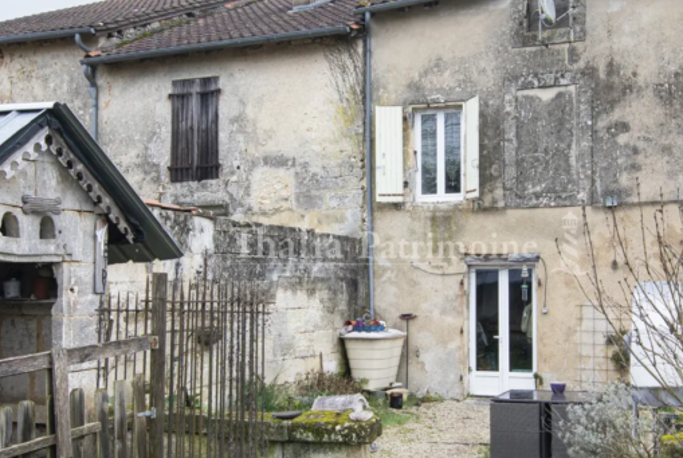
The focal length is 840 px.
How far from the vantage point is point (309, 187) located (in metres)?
14.7

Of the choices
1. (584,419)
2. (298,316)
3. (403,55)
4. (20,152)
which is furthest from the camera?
(403,55)

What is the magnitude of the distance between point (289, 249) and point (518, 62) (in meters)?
4.90

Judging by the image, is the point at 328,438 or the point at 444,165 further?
the point at 444,165

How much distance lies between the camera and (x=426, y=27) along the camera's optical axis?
46.1ft

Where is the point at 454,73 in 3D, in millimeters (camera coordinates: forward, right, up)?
(13763, 1883, 2570)

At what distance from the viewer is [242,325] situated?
728cm

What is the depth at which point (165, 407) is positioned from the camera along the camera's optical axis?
675 centimetres

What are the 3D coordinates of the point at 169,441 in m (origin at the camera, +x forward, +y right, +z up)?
(6.89, -1.38, -1.73)

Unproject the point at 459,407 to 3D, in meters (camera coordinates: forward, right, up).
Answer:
(12.52, 1.81, -2.71)

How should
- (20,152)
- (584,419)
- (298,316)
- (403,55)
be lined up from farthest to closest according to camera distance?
(403,55) → (298,316) → (584,419) → (20,152)

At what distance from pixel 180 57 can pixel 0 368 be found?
1163 centimetres

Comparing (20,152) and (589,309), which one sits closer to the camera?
(20,152)

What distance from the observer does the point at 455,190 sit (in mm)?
13826

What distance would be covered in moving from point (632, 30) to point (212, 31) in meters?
7.54

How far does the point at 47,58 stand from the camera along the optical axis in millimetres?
17019

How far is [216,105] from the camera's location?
15.4 metres

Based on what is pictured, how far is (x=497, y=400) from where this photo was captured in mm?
8712

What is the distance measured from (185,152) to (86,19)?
16.4 feet

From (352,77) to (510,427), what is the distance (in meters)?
7.70

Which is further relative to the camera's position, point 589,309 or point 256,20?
point 256,20

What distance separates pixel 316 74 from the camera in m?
14.7

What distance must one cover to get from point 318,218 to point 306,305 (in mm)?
2806
